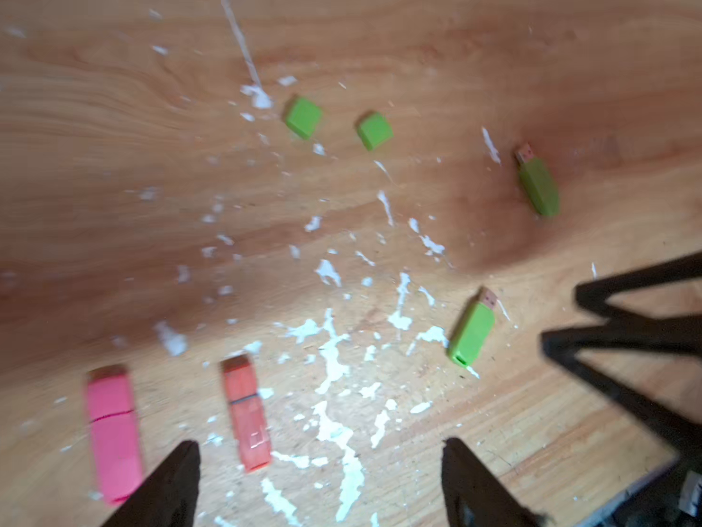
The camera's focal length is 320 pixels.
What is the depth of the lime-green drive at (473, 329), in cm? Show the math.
Physical size: about 5.8 cm
Edge pixels: (455, 363), (493, 294)
Size in the image = sqrt((493 - 455)^2 + (363 - 294)^2) = 79 px
Depth = focal length * physical size / size in the image = 320 * 5.8 / 79 = 23.5 cm
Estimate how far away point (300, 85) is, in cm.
19.8
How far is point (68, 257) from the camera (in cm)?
16.0
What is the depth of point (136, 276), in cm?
16.9
